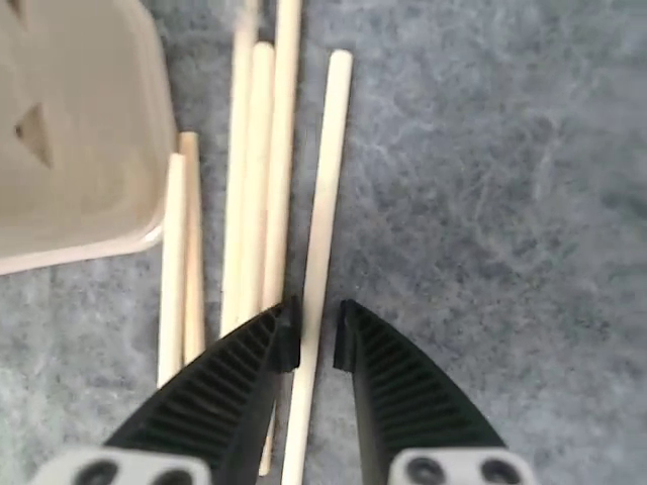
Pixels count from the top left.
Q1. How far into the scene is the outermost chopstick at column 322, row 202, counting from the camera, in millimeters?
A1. approximately 120 millimeters

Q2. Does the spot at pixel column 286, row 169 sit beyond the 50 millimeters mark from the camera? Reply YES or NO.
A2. YES

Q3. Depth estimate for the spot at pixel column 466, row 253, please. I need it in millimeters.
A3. approximately 116 millimeters

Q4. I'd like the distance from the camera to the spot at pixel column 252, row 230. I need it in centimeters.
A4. approximately 12.2 centimeters

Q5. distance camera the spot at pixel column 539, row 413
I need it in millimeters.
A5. approximately 117 millimeters

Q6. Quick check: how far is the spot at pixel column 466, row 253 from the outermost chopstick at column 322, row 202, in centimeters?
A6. approximately 3.9 centimeters

